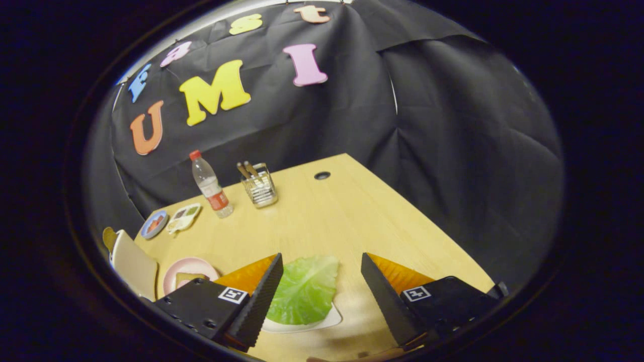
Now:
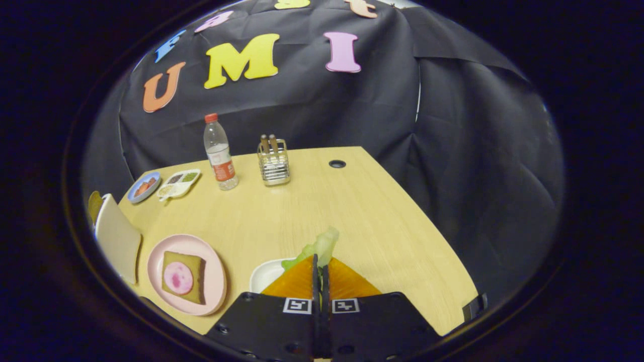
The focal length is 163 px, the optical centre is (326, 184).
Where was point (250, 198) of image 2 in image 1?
[245, 221]
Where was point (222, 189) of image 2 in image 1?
[220, 217]
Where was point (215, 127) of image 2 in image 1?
[200, 163]
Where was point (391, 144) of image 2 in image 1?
[379, 143]
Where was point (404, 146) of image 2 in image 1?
[393, 143]
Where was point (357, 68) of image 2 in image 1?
[324, 77]
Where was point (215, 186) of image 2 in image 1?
[214, 215]
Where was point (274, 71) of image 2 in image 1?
[247, 98]
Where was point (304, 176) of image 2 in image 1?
[291, 193]
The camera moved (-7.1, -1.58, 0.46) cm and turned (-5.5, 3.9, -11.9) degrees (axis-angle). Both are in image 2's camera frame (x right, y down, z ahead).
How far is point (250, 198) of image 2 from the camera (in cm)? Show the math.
Same point in image 1: (245, 221)
Lens distortion: too large to triangulate
Depth by eye ≈ 38.5 cm
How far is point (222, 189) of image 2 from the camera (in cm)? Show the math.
Same point in image 1: (220, 217)
Lens distortion: too large to triangulate
Depth by eye ≈ 39.9 cm
